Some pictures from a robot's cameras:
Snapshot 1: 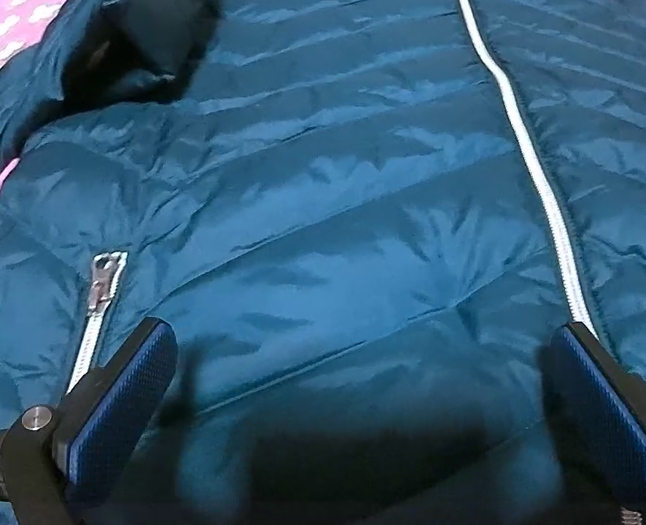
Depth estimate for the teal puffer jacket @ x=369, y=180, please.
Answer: Judging by eye, the teal puffer jacket @ x=369, y=180 is 6 inches from the camera.
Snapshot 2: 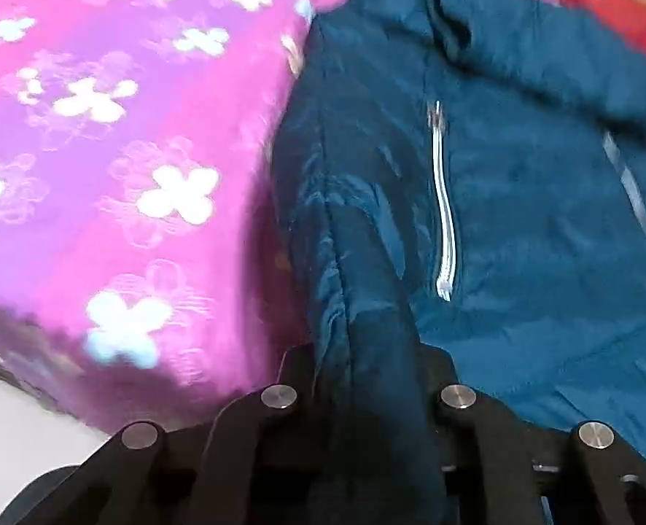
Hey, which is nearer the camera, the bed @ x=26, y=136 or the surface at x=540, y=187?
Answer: Between the bed @ x=26, y=136 and the surface at x=540, y=187, the one that comes first in depth is the bed @ x=26, y=136.
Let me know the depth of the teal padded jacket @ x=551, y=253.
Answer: From where the picture was taken, the teal padded jacket @ x=551, y=253 is about 9 inches away.
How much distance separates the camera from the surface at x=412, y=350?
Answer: Relative to the camera, the surface at x=412, y=350 sits at a depth of 4 inches.
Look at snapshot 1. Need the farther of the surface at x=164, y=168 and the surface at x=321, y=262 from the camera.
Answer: Comparing the surface at x=321, y=262 and the surface at x=164, y=168, the more distant object is the surface at x=164, y=168.
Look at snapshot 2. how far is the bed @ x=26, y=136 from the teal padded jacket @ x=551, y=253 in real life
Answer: The Euclidean distance from the teal padded jacket @ x=551, y=253 to the bed @ x=26, y=136 measures 11 inches.
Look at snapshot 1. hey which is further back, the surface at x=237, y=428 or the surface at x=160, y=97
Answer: Between the surface at x=237, y=428 and the surface at x=160, y=97, the one lying at greater depth is the surface at x=160, y=97.
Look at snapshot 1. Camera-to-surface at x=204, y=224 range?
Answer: The estimated depth of the surface at x=204, y=224 from the camera is 6 inches.
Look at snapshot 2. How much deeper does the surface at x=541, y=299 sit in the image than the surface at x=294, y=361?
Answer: The difference in camera distance, the surface at x=541, y=299 minus the surface at x=294, y=361, is 4 inches.
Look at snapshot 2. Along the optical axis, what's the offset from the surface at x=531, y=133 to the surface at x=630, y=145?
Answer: From the camera, the surface at x=630, y=145 is more distant than the surface at x=531, y=133 by 2 inches.
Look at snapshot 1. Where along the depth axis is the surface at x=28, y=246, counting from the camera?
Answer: The surface at x=28, y=246 appears at a camera distance of 6 inches.
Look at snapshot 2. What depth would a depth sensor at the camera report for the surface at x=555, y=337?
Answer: The surface at x=555, y=337 sits 7 inches from the camera.
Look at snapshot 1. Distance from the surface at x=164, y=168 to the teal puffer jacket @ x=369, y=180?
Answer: The 3D distance between the teal puffer jacket @ x=369, y=180 and the surface at x=164, y=168 comes to 3 inches.
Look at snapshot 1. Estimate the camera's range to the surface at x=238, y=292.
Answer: Looking through the camera, the surface at x=238, y=292 is about 6 inches away.
